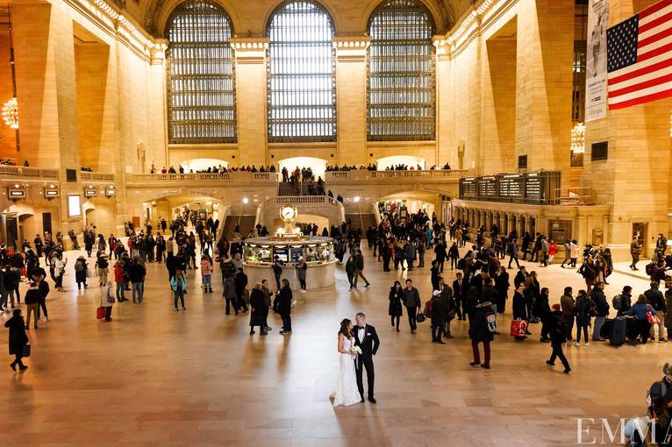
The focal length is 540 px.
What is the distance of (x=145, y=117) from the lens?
39.8m

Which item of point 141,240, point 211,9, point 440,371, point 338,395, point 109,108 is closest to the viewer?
point 338,395

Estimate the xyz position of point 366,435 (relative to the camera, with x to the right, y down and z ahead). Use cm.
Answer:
(35, 246, 620)

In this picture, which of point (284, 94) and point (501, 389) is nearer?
point (501, 389)

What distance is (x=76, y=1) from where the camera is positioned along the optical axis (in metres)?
28.3

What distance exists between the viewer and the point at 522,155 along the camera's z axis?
27529 mm

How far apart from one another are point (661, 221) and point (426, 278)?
8.99 meters

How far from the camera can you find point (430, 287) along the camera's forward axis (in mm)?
15905

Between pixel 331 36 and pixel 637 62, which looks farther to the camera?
pixel 331 36

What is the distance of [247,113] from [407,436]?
127 feet

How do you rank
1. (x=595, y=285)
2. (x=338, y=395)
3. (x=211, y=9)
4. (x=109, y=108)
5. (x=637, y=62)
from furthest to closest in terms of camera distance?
(x=211, y=9)
(x=109, y=108)
(x=637, y=62)
(x=595, y=285)
(x=338, y=395)

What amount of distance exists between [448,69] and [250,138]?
16407mm

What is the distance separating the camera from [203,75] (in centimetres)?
4286

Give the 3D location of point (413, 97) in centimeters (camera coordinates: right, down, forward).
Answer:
(624, -1016, 4405)

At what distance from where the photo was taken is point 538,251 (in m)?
20.3

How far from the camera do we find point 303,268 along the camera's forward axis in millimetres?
14803

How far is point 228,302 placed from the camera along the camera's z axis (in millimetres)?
12608

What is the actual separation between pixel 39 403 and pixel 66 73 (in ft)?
81.6

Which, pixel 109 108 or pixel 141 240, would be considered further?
pixel 109 108

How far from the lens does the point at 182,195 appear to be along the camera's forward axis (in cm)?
3549

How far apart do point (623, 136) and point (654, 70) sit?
4.24 meters

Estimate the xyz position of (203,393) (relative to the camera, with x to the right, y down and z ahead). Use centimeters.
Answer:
(-187, 242, 750)

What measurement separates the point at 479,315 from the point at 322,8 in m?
39.0
